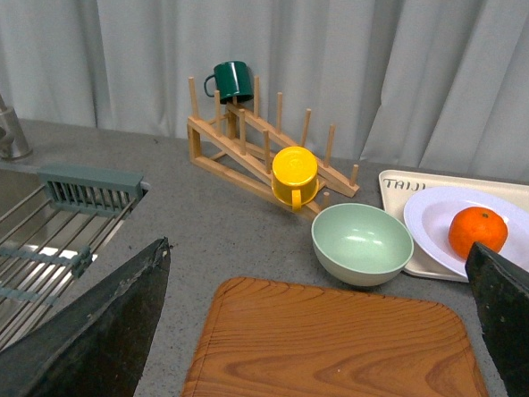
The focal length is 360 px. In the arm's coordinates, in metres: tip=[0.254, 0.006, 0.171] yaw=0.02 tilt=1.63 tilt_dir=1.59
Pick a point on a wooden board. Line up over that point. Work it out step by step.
Wooden board: at (277, 338)
Where the gripper would land: below the picture
Offset right in the picture ≈ -0.007 m
Offset up in the picture ≈ 0.196 m
Picture right, in the arm's axes = (cos(yaw), sin(yaw)) = (cos(0.02), sin(0.02)) = (1.000, 0.020)
Picture up, in the arm's axes = (-sin(yaw), cos(yaw)) = (-0.020, 1.000)
Move = offset right · picture right + offset up · picture up = -0.007 · (1.000, 0.020) + 0.196 · (-0.020, 1.000) = (-0.011, 0.196) m
Goal = tip + move = (0.254, 0.006) + (-0.011, 0.196) = (0.243, 0.202) m
Distance to move = √((-0.011)² + 0.196²) = 0.196 m
Lined up to begin with (within 0.02 m)? 0.196 ≥ 0.02, so no
